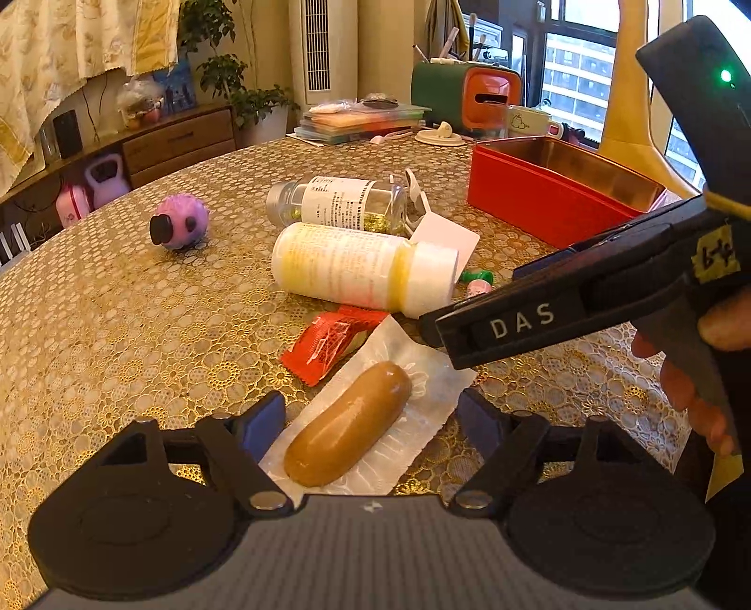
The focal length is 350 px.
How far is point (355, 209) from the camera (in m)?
0.242
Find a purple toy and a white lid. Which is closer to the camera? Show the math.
Purple toy: pixel (178, 223), depth ≈ 25.6 cm
White lid: pixel (434, 263), depth ≈ 18.0 cm
Depths: 18.0 < 25.6
Closer to the camera: white lid
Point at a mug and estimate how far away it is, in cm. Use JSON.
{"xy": [525, 121], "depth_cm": 52.1}
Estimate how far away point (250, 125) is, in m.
1.381
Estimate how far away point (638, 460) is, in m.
0.062
